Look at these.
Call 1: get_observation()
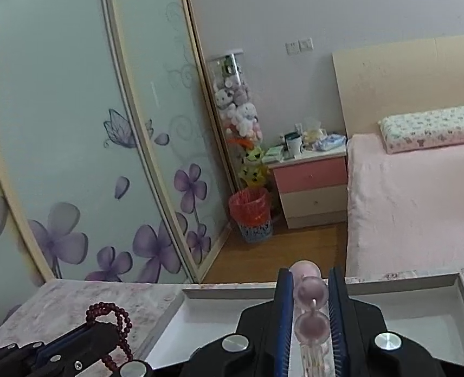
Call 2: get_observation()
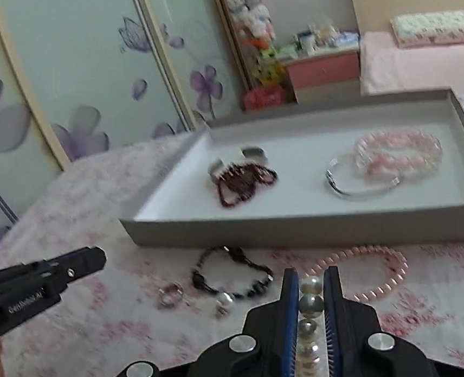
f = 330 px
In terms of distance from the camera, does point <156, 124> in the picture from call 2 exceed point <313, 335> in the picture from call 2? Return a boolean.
True
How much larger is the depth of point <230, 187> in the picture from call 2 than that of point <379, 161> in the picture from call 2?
Along the depth axis, point <230, 187> in the picture from call 2 lies beyond point <379, 161> in the picture from call 2 by 0.07 meters.
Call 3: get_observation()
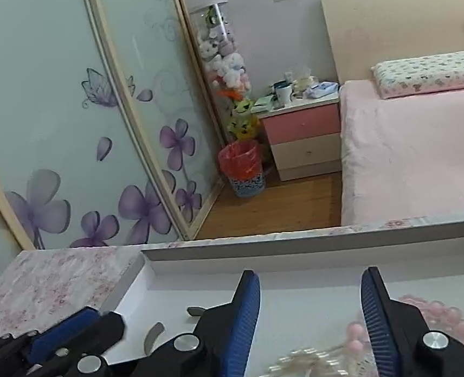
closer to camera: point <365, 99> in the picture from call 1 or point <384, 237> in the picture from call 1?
In the comparison between point <365, 99> in the picture from call 1 and point <384, 237> in the picture from call 1, the closer to the camera is point <384, 237> in the picture from call 1.
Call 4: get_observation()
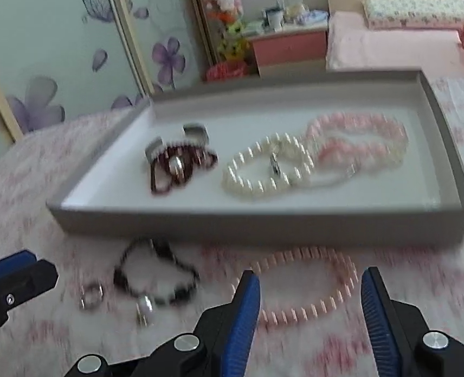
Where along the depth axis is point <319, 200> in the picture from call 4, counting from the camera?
The estimated depth of point <319, 200> in the picture from call 4 from the camera is 0.23 meters.
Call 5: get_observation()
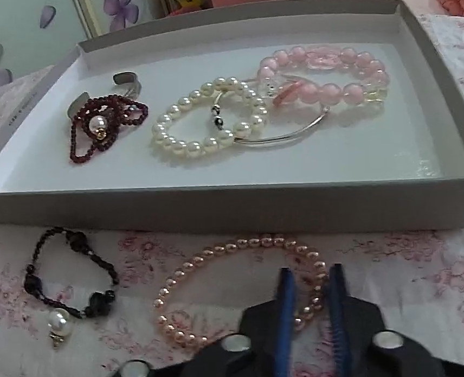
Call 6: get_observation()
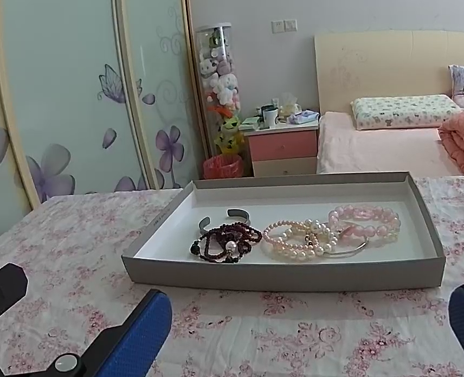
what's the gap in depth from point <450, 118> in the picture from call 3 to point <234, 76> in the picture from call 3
The range offset of point <234, 76> in the picture from call 3 beyond point <450, 118> in the picture from call 3 is 0.88 meters.
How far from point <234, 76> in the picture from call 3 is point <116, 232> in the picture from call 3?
Point <116, 232> in the picture from call 3 and point <234, 76> in the picture from call 3 sit about 1.15 meters from each other.
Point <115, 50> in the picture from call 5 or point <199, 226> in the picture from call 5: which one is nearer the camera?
Between point <115, 50> in the picture from call 5 and point <199, 226> in the picture from call 5, the one closer to the camera is point <199, 226> in the picture from call 5.
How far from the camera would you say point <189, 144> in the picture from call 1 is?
Point <189, 144> in the picture from call 1 is at a depth of 2.00 meters.
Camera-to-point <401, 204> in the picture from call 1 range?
The estimated depth of point <401, 204> in the picture from call 1 from the camera is 1.10 meters.
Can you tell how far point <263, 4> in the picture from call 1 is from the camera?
Along the camera's viewing axis, point <263, 4> in the picture from call 1 is 1.97 meters out.
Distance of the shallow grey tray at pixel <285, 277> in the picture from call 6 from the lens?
The shallow grey tray at pixel <285, 277> in the picture from call 6 sits 0.29 meters from the camera.
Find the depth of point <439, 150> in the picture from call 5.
The distance between the lens and point <439, 150> in the picture from call 5 is 0.14 meters.
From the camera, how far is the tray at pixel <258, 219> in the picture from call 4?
Measured from the camera, the tray at pixel <258, 219> in the picture from call 4 is 0.19 meters away.
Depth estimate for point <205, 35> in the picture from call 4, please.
Point <205, 35> in the picture from call 4 is at a depth of 2.20 meters.
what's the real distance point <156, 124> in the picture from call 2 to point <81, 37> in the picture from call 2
A straight line from point <156, 124> in the picture from call 2 to point <81, 37> in the picture from call 2 would be 0.57 meters long.
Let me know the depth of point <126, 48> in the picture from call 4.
Looking through the camera, point <126, 48> in the picture from call 4 is about 1.50 meters away.
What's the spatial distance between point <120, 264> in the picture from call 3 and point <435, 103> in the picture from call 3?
From point <120, 264> in the picture from call 3 to point <435, 103> in the picture from call 3 it is 1.40 meters.
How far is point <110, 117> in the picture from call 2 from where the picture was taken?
Measured from the camera, point <110, 117> in the picture from call 2 is 1.32 meters away.
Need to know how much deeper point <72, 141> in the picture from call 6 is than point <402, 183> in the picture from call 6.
The camera's distance to point <72, 141> in the picture from call 6 is greater than its distance to point <402, 183> in the picture from call 6 by 0.86 meters.
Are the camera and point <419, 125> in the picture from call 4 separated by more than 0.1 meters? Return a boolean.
True
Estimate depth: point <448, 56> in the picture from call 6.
From the look of it, point <448, 56> in the picture from call 6 is 1.77 meters from the camera.
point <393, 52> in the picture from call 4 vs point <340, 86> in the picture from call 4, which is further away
Between point <393, 52> in the picture from call 4 and point <340, 86> in the picture from call 4, the more distant from the lens is point <393, 52> in the picture from call 4.
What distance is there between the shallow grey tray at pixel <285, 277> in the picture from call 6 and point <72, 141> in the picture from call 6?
Straight-line distance, the shallow grey tray at pixel <285, 277> in the picture from call 6 to point <72, 141> in the picture from call 6: 1.24 meters.
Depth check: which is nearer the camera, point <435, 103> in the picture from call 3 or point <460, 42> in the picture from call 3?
Depth-wise, of point <435, 103> in the picture from call 3 and point <460, 42> in the picture from call 3, the nearer is point <435, 103> in the picture from call 3.
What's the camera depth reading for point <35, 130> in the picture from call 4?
Seen from the camera, point <35, 130> in the picture from call 4 lies at a depth of 1.04 meters.
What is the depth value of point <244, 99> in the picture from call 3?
Measured from the camera, point <244, 99> in the picture from call 3 is 2.04 meters away.
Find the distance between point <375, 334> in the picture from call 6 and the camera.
The camera's distance to point <375, 334> in the picture from call 6 comes out to 0.23 meters.
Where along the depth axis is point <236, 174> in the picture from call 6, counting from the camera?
The image puts point <236, 174> in the picture from call 6 at a depth of 2.15 meters.
